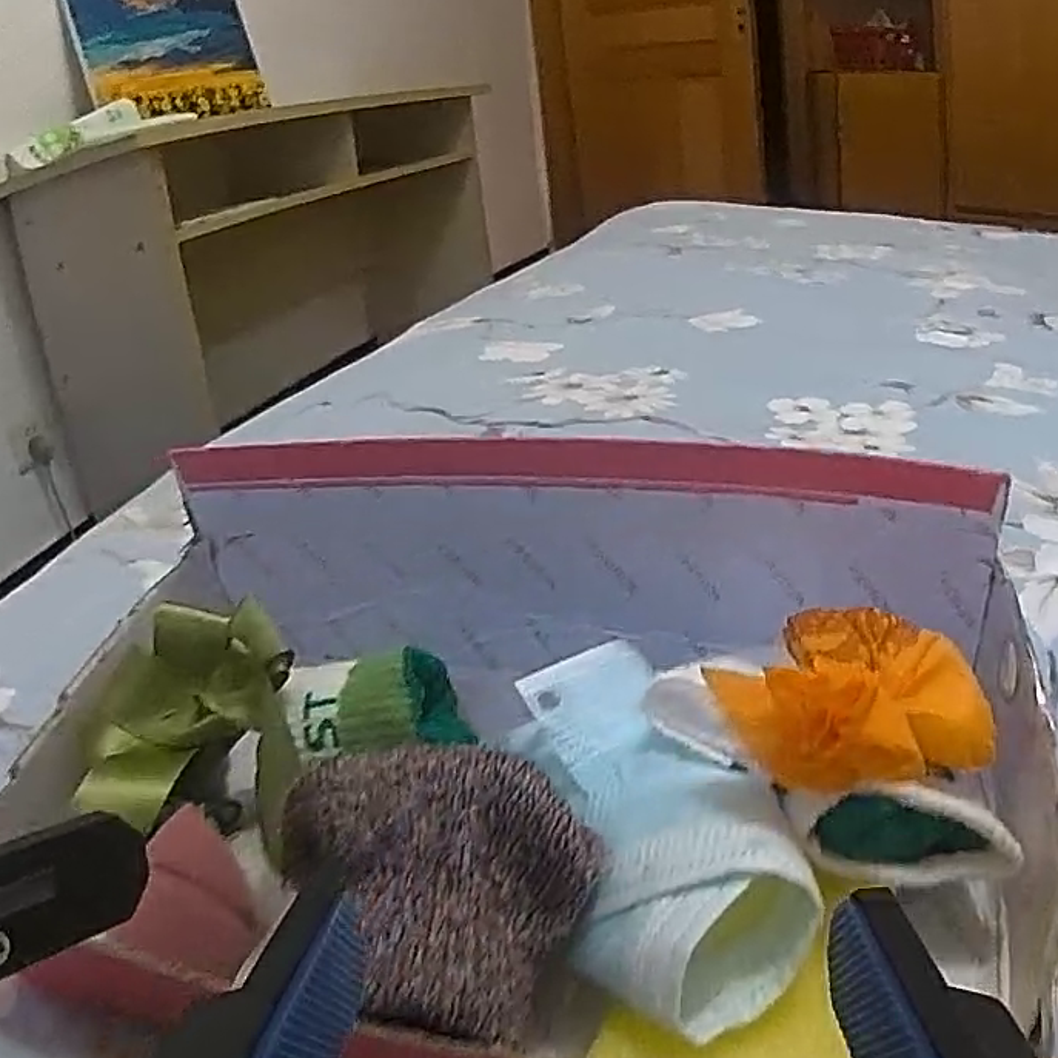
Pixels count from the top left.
Q: Picture this frame reflected across its vertical center line. On which side of the pink sponge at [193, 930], right or left, does the maroon-flecked knit sock at [465, 861] land?
A: left
Q: Splitting the picture with one vertical line so the maroon-flecked knit sock at [465, 861] and the pink sponge land on different sides, which side gets the maroon-flecked knit sock at [465, 861]: right or left?
A: right
